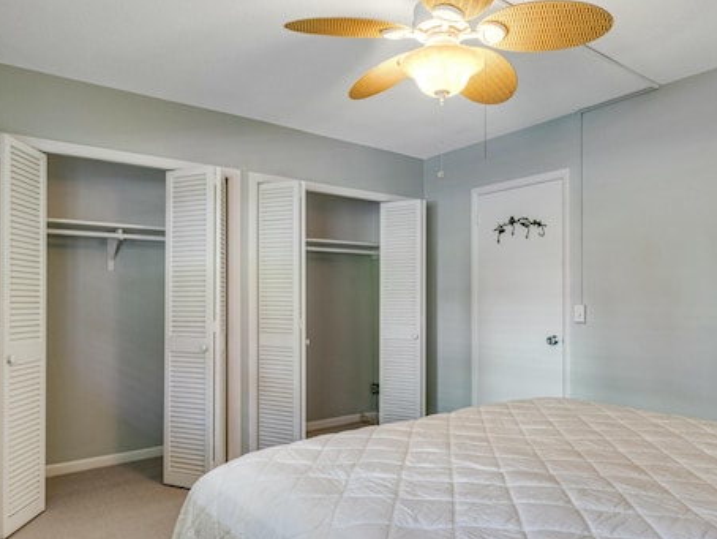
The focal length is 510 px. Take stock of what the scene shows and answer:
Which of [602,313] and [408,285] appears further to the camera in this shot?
[408,285]

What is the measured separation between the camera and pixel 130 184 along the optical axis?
12.0 feet

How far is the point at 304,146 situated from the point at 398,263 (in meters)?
1.22

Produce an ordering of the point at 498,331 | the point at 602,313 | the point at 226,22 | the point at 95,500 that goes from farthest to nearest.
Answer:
the point at 498,331 > the point at 602,313 > the point at 95,500 > the point at 226,22

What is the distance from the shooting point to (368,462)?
1.55 m

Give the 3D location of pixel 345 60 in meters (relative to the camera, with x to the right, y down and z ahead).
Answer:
(-0.08, -1.10, 2.75)

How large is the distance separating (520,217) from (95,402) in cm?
339

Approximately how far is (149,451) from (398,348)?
2.11 meters

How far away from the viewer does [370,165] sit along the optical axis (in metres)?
4.31

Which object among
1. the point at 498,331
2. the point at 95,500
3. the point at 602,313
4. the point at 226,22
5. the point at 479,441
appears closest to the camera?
the point at 479,441

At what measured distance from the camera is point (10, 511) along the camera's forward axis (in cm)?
238

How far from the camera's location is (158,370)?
374 cm

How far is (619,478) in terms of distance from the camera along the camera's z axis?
1450mm

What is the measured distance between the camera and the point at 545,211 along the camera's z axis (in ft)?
12.5

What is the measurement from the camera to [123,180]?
363 cm

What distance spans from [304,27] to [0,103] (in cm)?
193

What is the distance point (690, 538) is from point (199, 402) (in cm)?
271

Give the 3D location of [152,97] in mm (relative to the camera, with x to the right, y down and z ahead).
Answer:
(-1310, -1086, 3173)

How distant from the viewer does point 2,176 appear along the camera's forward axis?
2454 mm

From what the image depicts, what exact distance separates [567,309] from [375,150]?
6.41 feet

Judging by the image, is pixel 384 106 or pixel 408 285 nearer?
pixel 384 106

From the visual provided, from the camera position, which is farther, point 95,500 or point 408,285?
point 408,285

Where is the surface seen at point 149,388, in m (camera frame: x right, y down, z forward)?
(-1.59, 0.90, 3.70)
